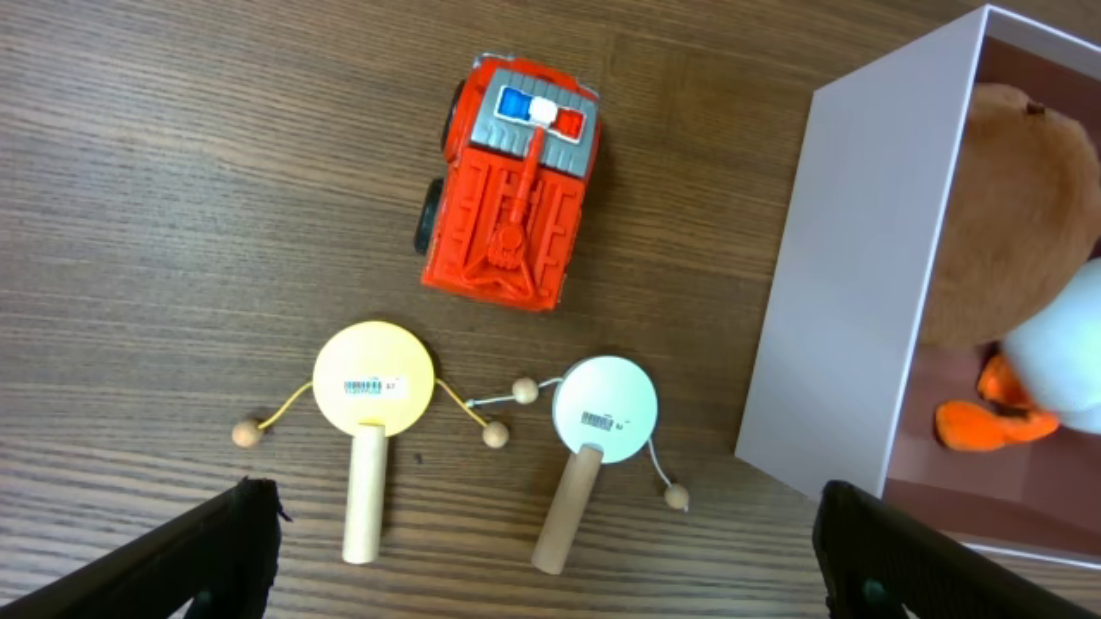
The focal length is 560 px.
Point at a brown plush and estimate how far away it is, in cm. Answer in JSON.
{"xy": [1022, 220], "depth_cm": 21.1}
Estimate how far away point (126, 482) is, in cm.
22.8
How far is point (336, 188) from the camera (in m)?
0.240
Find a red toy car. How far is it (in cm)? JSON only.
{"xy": [522, 129], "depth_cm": 18.6}
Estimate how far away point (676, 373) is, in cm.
27.6
